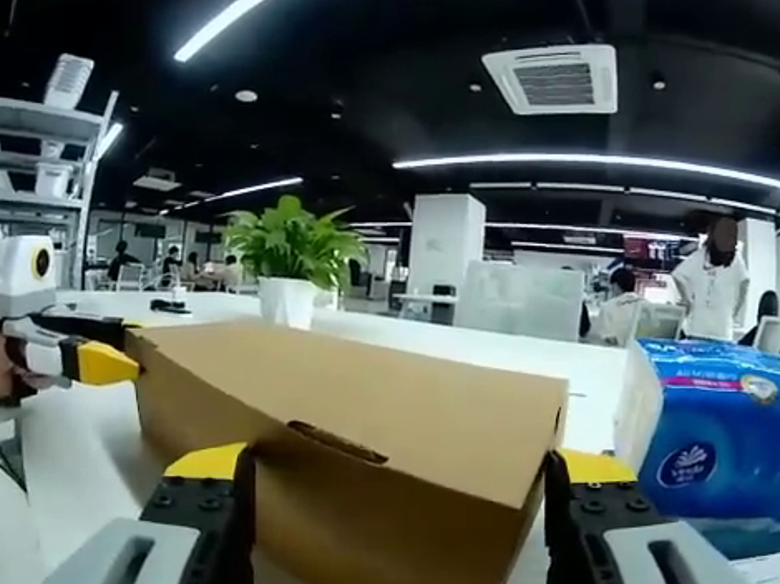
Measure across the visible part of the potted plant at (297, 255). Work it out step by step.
Real span ≈ 25.8 cm
Edges: (257, 277), (346, 229)
Span in pixels = sqrt((346 - 257)^2 + (277 - 229)^2) = 101 px
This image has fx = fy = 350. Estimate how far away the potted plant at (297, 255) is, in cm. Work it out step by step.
Depth = focal length * real span / span in pixels = 350 * 25.8 / 101 = 89.4 cm
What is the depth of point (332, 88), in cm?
289.3
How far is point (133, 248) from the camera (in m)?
4.782
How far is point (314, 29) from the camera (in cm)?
203.7
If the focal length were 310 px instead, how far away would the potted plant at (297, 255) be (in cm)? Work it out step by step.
Depth = focal length * real span / span in pixels = 310 * 25.8 / 101 = 79.2 cm
